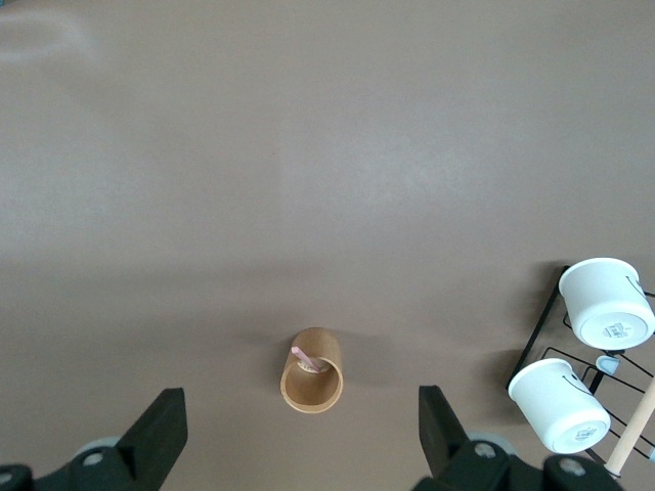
fingertips to the chopstick located at (304, 357) under 600 millimetres? (Y/N) Answer: Y.
